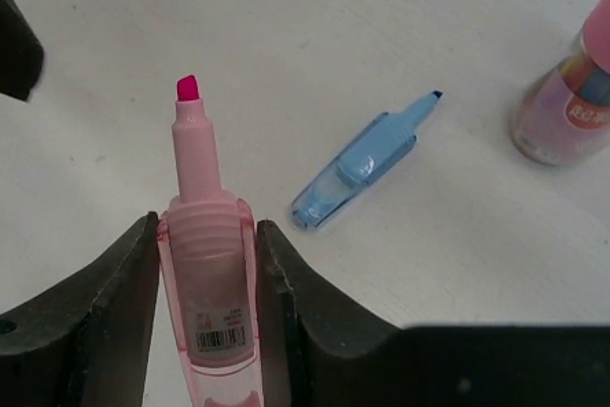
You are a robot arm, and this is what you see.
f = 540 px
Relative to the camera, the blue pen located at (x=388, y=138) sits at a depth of 307 millimetres.
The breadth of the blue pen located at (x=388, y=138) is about 26 millimetres.
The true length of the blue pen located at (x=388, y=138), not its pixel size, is 118 millimetres.
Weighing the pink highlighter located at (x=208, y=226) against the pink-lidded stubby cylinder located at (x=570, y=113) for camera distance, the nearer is the pink highlighter.
